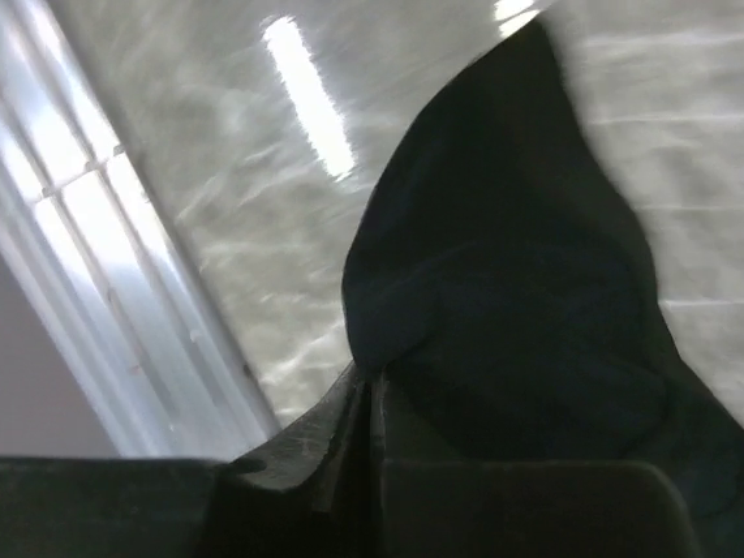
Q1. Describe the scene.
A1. A dark, crumpled piece of fabric lies over a shiny grey surface with marble-like streaks and bright reflections. A silvery, ridged metal strip runs diagonally along the left side. Dark gripper parts are visible along the bottom edge.

Q2. How far away from the fingertips is the spot at (523,288), in cm? Answer in JSON.
A2. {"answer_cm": 8.6}

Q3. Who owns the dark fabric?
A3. Can't tell from the photo.

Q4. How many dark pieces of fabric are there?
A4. One.

